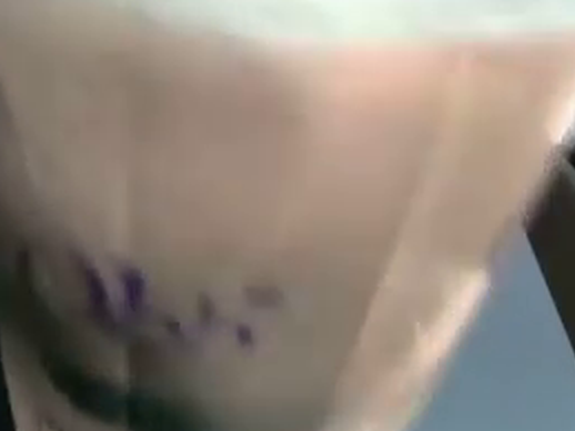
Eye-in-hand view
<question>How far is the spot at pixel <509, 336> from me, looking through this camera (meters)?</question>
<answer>I'd estimate 0.264 m.</answer>
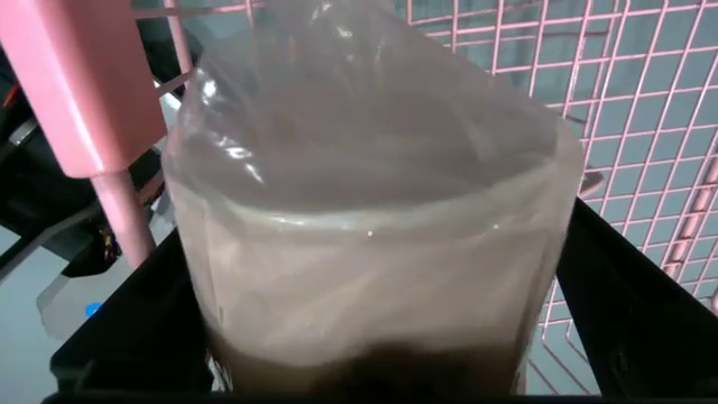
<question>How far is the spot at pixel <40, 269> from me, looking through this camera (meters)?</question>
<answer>I'd estimate 0.754 m.</answer>
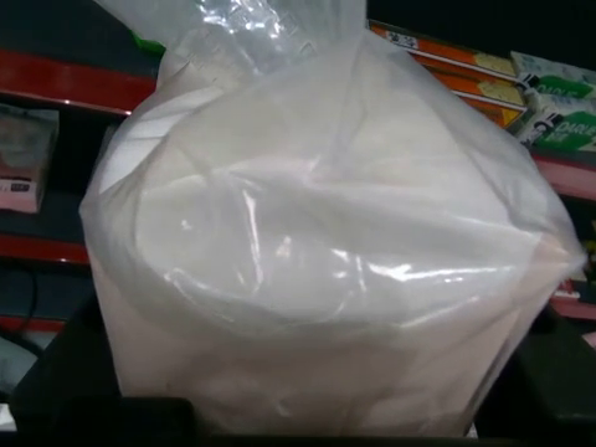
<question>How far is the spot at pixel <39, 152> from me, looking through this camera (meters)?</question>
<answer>I'd estimate 0.694 m.</answer>
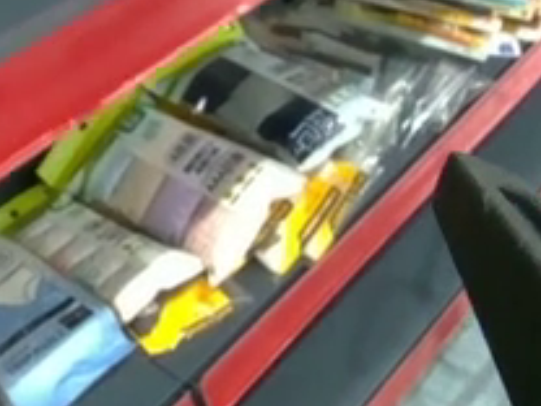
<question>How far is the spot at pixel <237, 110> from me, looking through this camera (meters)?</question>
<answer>I'd estimate 0.851 m.</answer>
